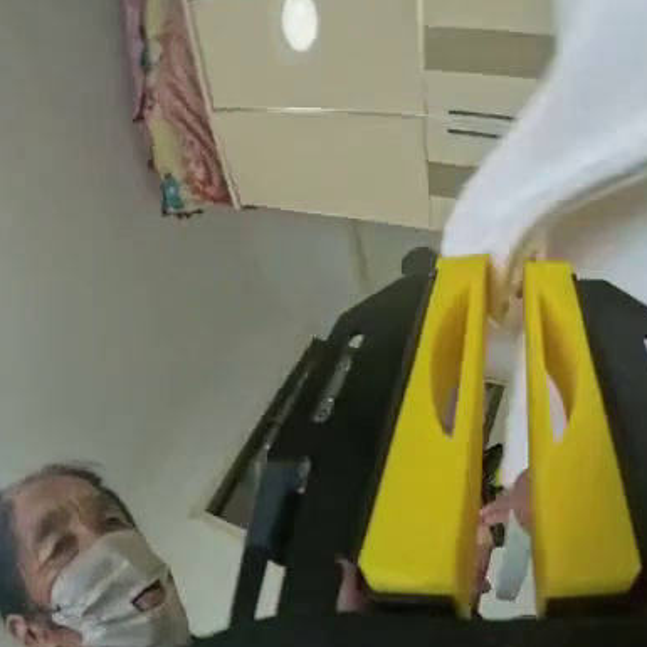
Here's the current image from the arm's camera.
Would you say the spot at (313, 310) lies more than 9.1m from where the camera is?
No.

Find the depth of the spot at (261, 194). (Unit: meters) Roughly is fine.
Approx. 2.4m.

how far away is the spot at (234, 323) from the camera in this shot
(Unit: meters) Roughly is fine.
Approx. 3.8m.

Not the pixel distance, the real one: how far is the spot at (491, 79) from the spot at (234, 323)? (Unit: meters) Roughly is fine.
Approx. 2.8m.

